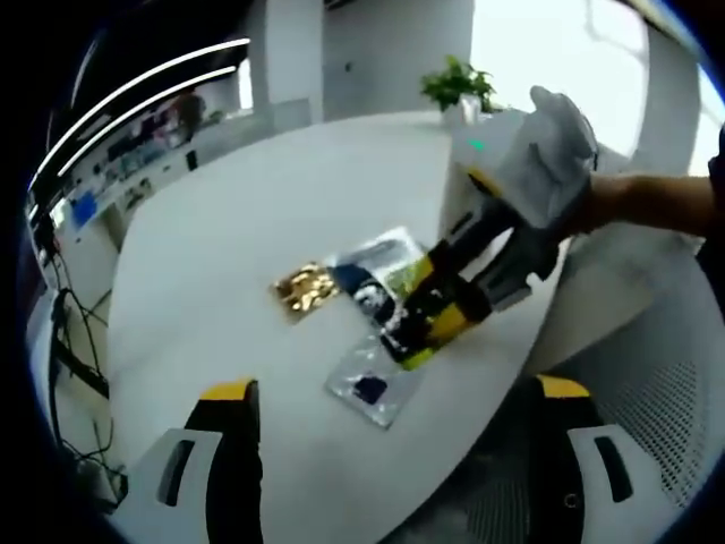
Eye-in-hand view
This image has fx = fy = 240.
I'm wondering how far the surface at (281, 433) is from the surface at (410, 246). Measure in mm. Number only. 246
Measure how far the surface at (254, 226) and the surface at (503, 177) are from each other. Measure in mm. Number only. 363
By how much does the camera's distance to the surface at (254, 353) exceed its distance to the surface at (281, 433), in mm? Number only. 48
Find the distance between the surface at (301, 198) and the surface at (254, 353). Measure in mm. Number only. 295
